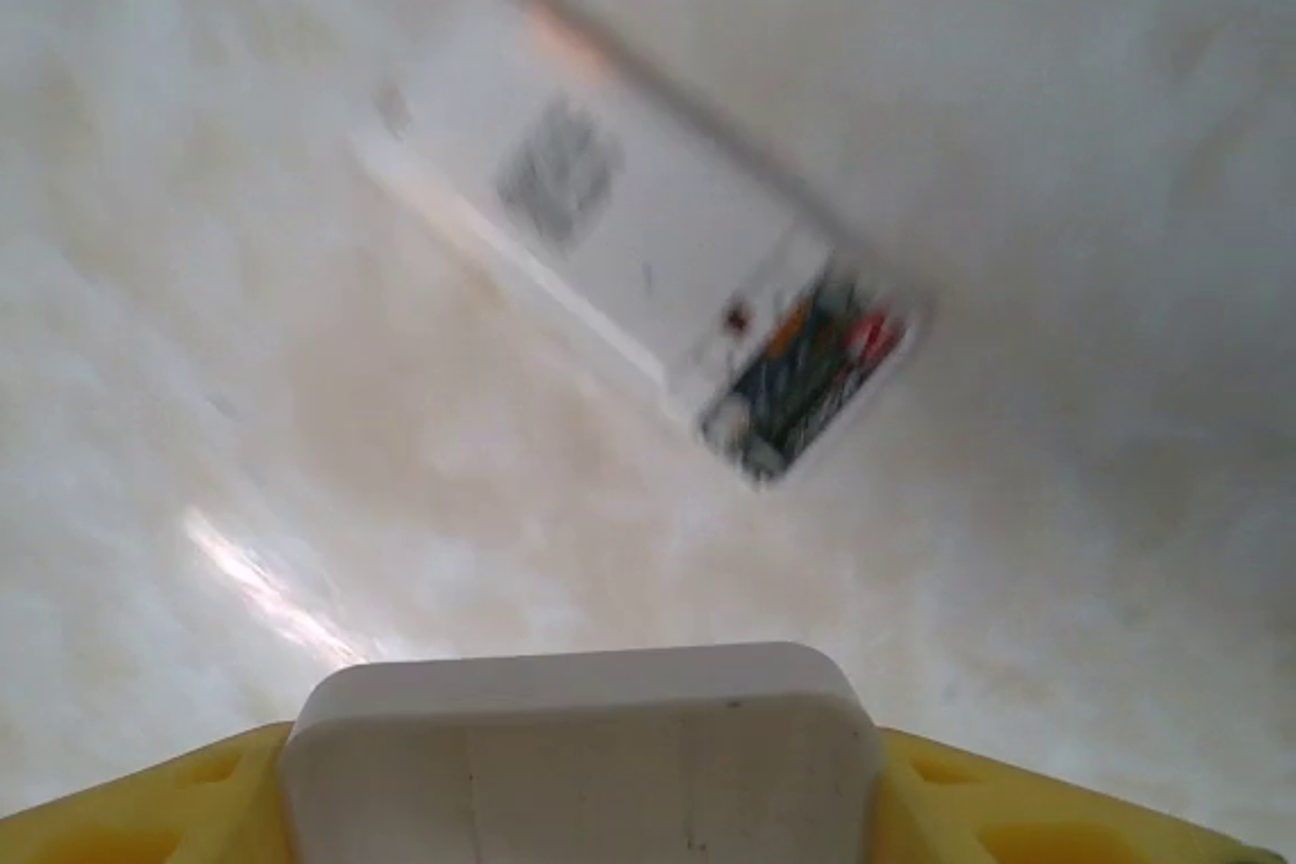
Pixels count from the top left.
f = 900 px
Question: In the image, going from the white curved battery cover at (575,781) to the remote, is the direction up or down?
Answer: up

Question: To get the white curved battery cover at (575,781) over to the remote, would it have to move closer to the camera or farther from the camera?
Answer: farther

